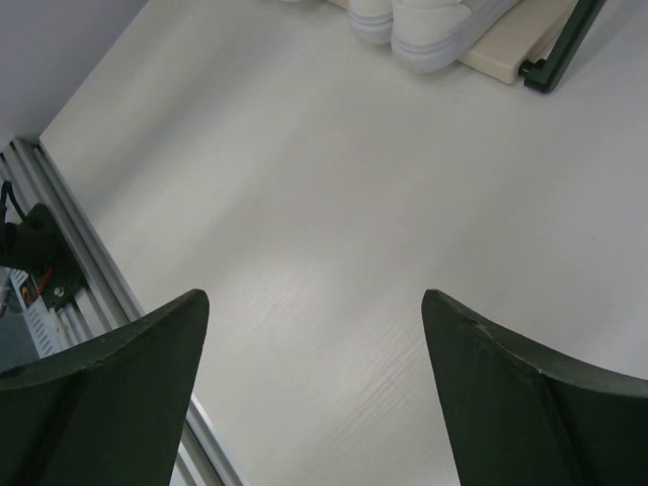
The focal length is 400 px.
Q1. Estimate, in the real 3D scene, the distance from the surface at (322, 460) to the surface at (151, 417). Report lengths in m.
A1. It comes to 0.300 meters.

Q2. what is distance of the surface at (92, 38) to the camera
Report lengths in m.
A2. Maybe 0.700 meters.

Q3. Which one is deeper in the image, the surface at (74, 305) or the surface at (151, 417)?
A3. The surface at (74, 305) is farther.

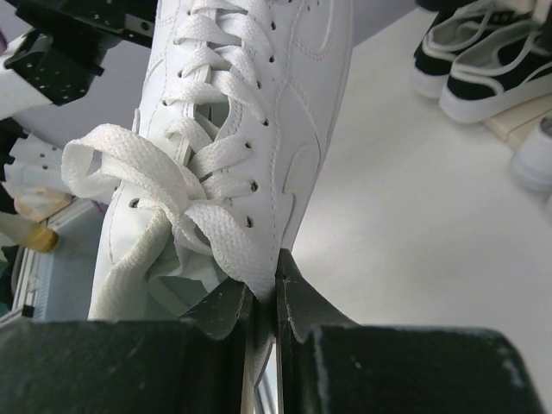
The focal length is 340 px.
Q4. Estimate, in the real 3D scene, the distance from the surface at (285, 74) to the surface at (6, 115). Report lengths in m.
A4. It comes to 0.408 meters.

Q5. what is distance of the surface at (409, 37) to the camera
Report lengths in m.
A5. Maybe 0.681 meters.

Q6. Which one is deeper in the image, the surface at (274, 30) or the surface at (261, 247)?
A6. The surface at (274, 30) is farther.

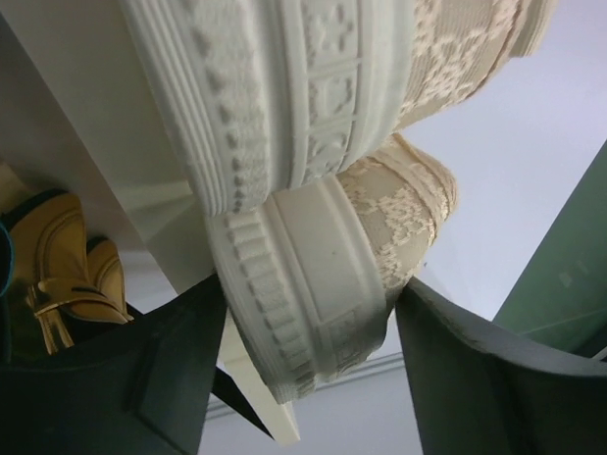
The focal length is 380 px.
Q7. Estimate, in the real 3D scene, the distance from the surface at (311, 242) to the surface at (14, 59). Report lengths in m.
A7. It comes to 0.334 meters.

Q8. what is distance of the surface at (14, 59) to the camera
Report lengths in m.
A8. Maybe 0.301 meters.

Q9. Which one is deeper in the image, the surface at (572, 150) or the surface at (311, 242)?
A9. The surface at (572, 150) is farther.

